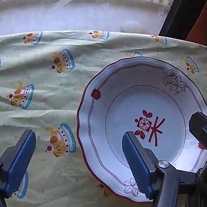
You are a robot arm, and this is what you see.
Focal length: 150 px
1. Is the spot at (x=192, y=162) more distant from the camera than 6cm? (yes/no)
yes
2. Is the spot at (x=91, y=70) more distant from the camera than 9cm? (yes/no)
yes
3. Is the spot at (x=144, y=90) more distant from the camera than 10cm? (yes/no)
yes
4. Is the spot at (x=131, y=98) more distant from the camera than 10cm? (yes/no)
yes
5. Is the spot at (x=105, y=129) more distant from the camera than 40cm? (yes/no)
no
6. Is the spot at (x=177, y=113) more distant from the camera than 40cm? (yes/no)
no
